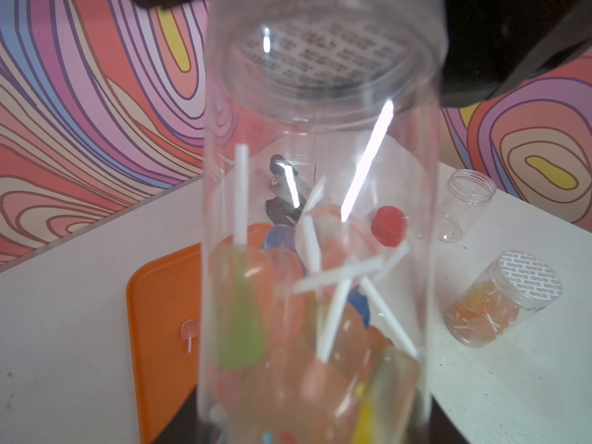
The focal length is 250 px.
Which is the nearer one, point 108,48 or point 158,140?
point 108,48

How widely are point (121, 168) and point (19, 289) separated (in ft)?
0.71

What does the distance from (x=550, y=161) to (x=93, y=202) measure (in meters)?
0.87

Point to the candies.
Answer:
(285, 326)

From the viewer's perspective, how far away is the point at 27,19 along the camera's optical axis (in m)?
0.30

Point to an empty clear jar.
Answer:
(466, 204)

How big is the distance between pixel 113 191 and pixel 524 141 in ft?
2.67

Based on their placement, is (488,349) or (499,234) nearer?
(488,349)

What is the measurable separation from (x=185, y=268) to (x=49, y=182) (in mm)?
249

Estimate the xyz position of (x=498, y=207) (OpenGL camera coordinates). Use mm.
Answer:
(403, 27, -494)

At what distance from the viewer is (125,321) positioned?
0.33 metres

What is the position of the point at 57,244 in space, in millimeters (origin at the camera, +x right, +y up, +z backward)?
(-401, -35, -416)

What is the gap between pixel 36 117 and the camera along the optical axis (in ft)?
1.12

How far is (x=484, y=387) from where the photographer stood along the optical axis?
0.29m

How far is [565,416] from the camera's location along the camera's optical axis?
27.2 cm

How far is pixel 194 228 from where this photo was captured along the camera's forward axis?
0.43m

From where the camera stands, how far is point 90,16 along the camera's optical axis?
1.084 ft

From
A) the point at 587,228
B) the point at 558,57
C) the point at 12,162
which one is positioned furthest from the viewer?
the point at 587,228

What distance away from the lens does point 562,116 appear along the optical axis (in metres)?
0.45
